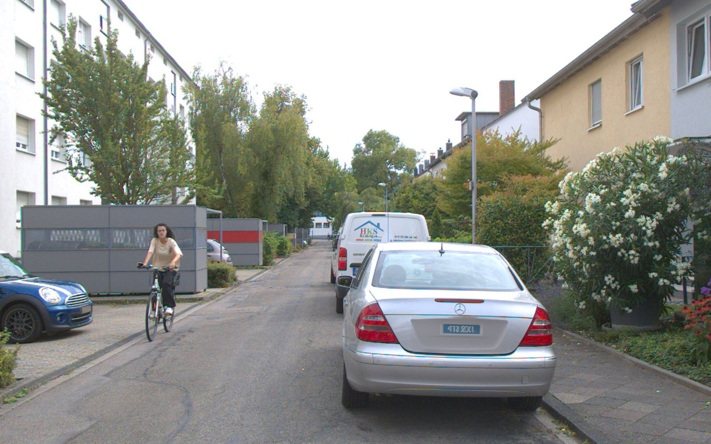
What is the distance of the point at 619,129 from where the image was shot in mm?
17681

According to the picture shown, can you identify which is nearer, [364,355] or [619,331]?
[364,355]

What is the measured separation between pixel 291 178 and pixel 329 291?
3096 centimetres

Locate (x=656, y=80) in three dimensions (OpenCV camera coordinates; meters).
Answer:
(6.68, -2.99, 15.70)

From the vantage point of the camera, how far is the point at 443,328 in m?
5.43

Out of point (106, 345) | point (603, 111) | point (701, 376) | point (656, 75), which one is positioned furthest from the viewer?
point (603, 111)

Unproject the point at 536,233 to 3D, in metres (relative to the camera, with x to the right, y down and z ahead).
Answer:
(3.84, 0.23, 15.07)

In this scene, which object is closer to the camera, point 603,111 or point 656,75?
point 656,75

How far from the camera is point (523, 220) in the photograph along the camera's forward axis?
15130mm

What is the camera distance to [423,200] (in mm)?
35211

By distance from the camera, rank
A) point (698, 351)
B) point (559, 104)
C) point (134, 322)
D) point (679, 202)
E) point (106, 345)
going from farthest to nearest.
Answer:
1. point (559, 104)
2. point (134, 322)
3. point (106, 345)
4. point (679, 202)
5. point (698, 351)

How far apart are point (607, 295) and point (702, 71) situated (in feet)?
25.0

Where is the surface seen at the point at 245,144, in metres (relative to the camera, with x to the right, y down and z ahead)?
(-7.27, -4.89, 47.40)

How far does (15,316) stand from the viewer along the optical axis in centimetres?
1128

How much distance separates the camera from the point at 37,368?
8.75 metres

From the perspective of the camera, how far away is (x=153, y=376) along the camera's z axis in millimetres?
7984

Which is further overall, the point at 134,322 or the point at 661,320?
the point at 134,322

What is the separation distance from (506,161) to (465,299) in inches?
544

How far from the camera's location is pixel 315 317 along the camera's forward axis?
1327 cm

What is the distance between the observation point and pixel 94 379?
8.00 m

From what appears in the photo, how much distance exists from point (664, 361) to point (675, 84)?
29.5 feet

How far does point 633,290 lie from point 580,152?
12.1 meters

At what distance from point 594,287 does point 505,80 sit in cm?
3092
